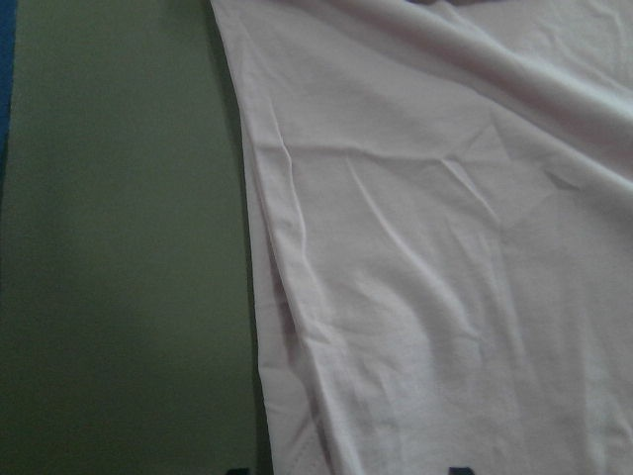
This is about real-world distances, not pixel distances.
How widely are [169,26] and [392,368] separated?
0.182 meters

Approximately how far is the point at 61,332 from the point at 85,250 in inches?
1.31

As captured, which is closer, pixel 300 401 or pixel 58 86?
pixel 300 401

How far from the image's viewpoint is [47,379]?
0.585ft

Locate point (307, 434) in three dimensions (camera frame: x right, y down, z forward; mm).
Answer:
(-4, 76, 180)

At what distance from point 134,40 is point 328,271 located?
0.138 metres

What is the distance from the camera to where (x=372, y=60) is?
21.4 cm

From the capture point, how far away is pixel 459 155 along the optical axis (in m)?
0.207

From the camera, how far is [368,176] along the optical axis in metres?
0.203

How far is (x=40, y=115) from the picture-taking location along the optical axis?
200 millimetres

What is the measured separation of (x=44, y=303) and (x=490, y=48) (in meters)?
0.228

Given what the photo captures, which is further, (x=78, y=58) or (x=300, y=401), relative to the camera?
(x=78, y=58)

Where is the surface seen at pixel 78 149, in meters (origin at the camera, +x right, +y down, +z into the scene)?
(-0.102, -0.039, 0.198)

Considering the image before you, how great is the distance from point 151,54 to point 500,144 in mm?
164

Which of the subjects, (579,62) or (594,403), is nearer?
(594,403)

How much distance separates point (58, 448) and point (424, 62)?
0.736ft

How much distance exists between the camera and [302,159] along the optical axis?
202mm

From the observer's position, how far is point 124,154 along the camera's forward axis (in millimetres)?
199

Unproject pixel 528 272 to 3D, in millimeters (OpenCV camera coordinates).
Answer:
(91, 14, 199)

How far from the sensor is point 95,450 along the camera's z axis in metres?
0.174

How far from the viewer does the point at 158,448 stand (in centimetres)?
17.6
